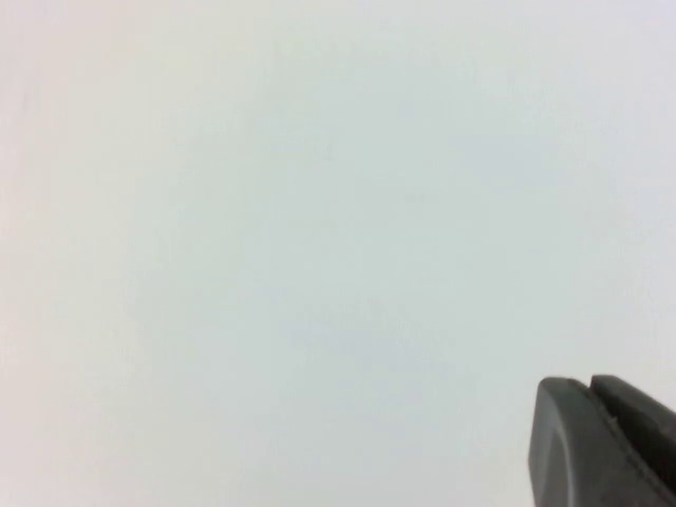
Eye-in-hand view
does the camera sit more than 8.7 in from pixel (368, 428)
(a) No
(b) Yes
(b)

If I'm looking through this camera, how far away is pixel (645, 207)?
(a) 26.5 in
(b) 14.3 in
(b)

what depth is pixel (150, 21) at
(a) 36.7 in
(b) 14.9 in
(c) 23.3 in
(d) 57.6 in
(b)

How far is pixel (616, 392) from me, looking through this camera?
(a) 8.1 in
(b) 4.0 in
(b)

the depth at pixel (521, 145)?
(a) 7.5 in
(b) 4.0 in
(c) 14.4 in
(c)

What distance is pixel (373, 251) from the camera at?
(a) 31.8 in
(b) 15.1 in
(b)

